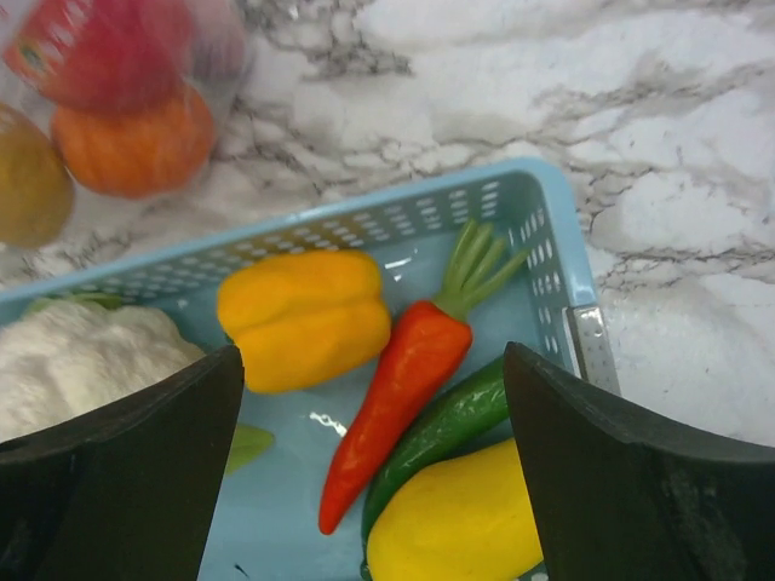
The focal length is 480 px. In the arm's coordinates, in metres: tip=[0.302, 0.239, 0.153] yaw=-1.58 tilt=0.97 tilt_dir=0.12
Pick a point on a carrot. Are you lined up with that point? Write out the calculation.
Carrot: pixel (431, 338)
Going straight down, the gripper lands at: (411, 347)
Error right in the picture ≈ 0.011 m
Error up in the picture ≈ 0.004 m
Picture right, in the arm's axes = (cos(yaw), sin(yaw)) = (cos(-1.58), sin(-1.58)) = (-0.009, -1.000)
Picture up, in the arm's axes = (-sin(yaw), cos(yaw)) = (1.000, -0.009)
Move = error right * picture right + error up * picture up = 0.011 * (-0.009, -1.000) + 0.004 * (1.000, -0.009) = (0.004, -0.011) m
Target = tip + move = (0.302, 0.239) + (0.004, -0.011) = (0.306, 0.228) m
Distance to move = sqrt(0.004^2 + (-0.011)^2) = 0.012 m
Lined up (within 0.02 m)? 0.012 < 0.02, so yes
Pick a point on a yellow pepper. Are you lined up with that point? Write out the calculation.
Yellow pepper: pixel (305, 315)
Going straight down, the gripper lands at: (411, 347)
Error right in the picture ≈ -0.046 m
Error up in the picture ≈ 0.016 m
Picture right, in the arm's axes = (cos(yaw), sin(yaw)) = (cos(-1.58), sin(-1.58)) = (-0.009, -1.000)
Picture up, in the arm's axes = (-sin(yaw), cos(yaw)) = (1.000, -0.009)
Move = error right * picture right + error up * picture up = -0.046 * (-0.009, -1.000) + 0.016 * (1.000, -0.009) = (0.016, 0.046) m
Target = tip + move = (0.302, 0.239) + (0.016, 0.046) = (0.318, 0.285) m
Distance to move = sqrt(0.016^2 + 0.046^2) = 0.049 m
Lined up (within 0.02 m)? 0.049 >= 0.02, so no
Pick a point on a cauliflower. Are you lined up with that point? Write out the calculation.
Cauliflower: pixel (74, 357)
Going straight down, the gripper lands at: (411, 347)
Error right in the picture ≈ -0.144 m
Error up in the picture ≈ -0.003 m
Picture right, in the arm's axes = (cos(yaw), sin(yaw)) = (cos(-1.58), sin(-1.58)) = (-0.009, -1.000)
Picture up, in the arm's axes = (-sin(yaw), cos(yaw)) = (1.000, -0.009)
Move = error right * picture right + error up * picture up = -0.144 * (-0.009, -1.000) + (-0.003) * (1.000, -0.009) = (-0.002, 0.144) m
Target = tip + move = (0.302, 0.239) + (-0.002, 0.144) = (0.300, 0.383) m
Distance to move = sqrt((-0.002)^2 + 0.144^2) = 0.144 m
Lined up (within 0.02 m)? 0.144 >= 0.02, so no
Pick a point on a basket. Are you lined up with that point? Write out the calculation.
Basket: pixel (264, 535)
Going straight down, the gripper lands at: (411, 347)
Error right in the picture ≈ -0.098 m
Error up in the picture ≈ -0.117 m
Picture right, in the arm's axes = (cos(yaw), sin(yaw)) = (cos(-1.58), sin(-1.58)) = (-0.009, -1.000)
Picture up, in the arm's axes = (-sin(yaw), cos(yaw)) = (1.000, -0.009)
Move = error right * picture right + error up * picture up = -0.098 * (-0.009, -1.000) + (-0.117) * (1.000, -0.009) = (-0.116, 0.099) m
Target = tip + move = (0.302, 0.239) + (-0.116, 0.099) = (0.186, 0.338) m
Distance to move = sqrt((-0.116)^2 + 0.099^2) = 0.153 m
Lined up (within 0.02 m)? 0.153 >= 0.02, so no
